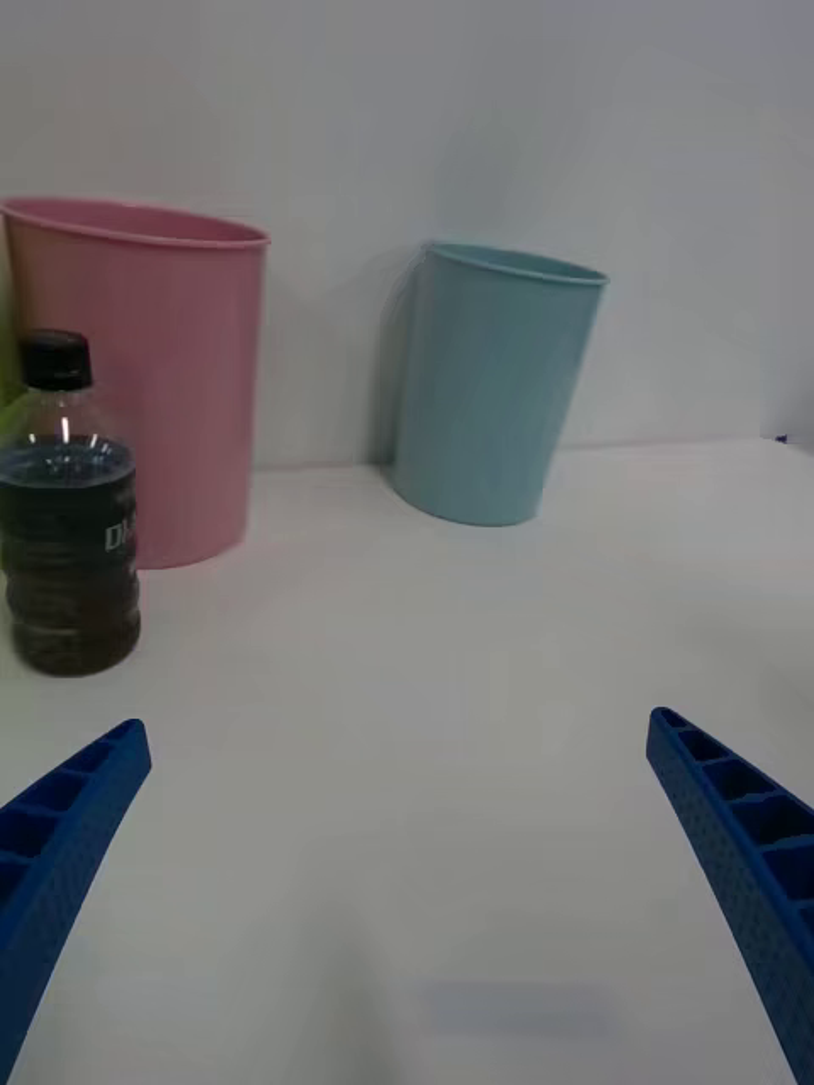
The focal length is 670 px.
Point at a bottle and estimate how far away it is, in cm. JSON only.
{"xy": [68, 511], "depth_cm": 32.4}
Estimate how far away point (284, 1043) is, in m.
0.231
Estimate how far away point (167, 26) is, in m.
0.449
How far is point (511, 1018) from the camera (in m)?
0.249
